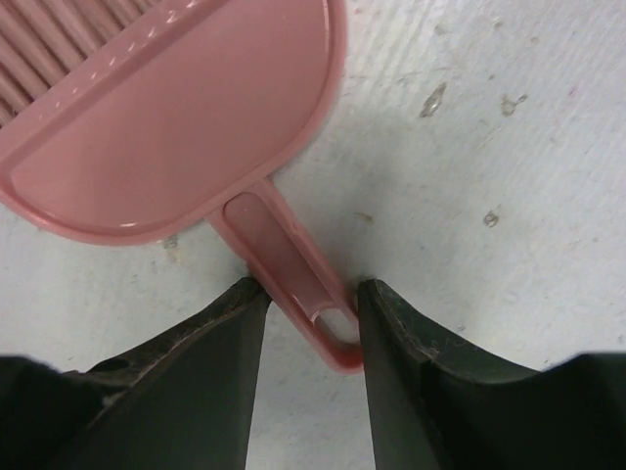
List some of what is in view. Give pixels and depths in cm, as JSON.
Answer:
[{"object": "brush handle", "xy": [282, 250], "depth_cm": 14.4}, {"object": "pink hand brush", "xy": [160, 126], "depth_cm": 12.5}]

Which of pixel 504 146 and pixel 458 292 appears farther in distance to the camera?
pixel 458 292

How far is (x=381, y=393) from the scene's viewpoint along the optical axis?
0.097 metres

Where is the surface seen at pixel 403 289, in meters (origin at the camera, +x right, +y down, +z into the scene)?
(0.032, 0.019, 0.152)

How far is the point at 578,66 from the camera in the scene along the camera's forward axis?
124mm

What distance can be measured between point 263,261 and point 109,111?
66 millimetres

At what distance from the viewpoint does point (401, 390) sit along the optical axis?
0.075 metres

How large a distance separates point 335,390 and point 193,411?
0.116m

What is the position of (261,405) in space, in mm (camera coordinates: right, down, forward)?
(-21, 70, 173)

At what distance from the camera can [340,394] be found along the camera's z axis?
171 mm

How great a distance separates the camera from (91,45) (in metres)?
0.118

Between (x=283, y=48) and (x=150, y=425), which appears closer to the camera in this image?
(x=150, y=425)

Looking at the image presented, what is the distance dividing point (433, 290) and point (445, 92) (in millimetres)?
68

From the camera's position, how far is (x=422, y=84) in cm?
12.6

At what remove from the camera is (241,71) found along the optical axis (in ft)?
0.399

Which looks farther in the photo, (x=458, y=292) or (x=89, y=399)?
(x=458, y=292)

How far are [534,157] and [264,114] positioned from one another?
3.40 inches

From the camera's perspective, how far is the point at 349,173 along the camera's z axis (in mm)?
136
